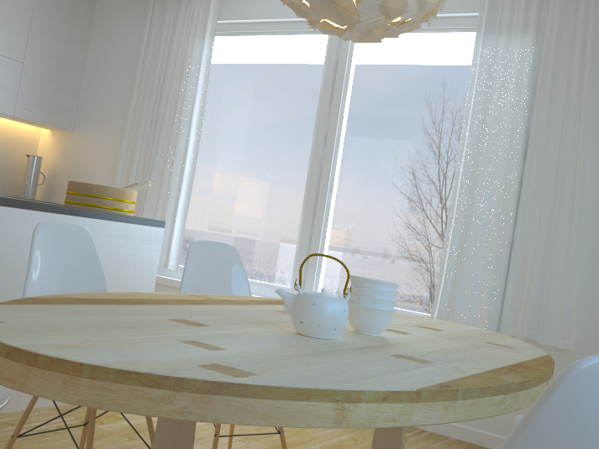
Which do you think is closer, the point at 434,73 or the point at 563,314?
the point at 563,314

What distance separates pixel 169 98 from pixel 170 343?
13.7 ft

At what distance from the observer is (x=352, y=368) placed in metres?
1.53

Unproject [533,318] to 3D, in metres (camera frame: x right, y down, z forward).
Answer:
(1.23, 0.49, 4.00)

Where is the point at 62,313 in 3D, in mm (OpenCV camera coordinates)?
(-521, 195, 1637)

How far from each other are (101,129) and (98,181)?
0.42 meters

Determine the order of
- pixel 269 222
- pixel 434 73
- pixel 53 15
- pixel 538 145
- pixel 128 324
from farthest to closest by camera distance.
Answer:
1. pixel 53 15
2. pixel 269 222
3. pixel 434 73
4. pixel 538 145
5. pixel 128 324

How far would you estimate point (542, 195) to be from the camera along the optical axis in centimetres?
408

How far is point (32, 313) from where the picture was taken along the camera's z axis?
5.15 ft

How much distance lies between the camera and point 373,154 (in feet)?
15.7

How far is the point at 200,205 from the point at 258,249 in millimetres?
612

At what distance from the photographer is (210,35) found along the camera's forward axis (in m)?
5.37

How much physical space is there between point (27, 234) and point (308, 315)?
192 centimetres

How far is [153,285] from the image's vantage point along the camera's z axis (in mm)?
4111

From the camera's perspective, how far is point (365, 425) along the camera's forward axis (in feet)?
4.36

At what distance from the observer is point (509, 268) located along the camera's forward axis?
411cm

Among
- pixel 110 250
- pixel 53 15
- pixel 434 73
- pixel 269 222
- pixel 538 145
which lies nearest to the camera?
pixel 110 250

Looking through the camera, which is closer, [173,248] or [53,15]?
[173,248]

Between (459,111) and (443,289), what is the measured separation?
1098 mm

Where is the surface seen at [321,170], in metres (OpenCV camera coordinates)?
(0.15, -0.36, 4.96)

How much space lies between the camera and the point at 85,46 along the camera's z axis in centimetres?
601

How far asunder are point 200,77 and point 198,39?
0.30 meters

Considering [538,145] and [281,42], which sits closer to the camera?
[538,145]
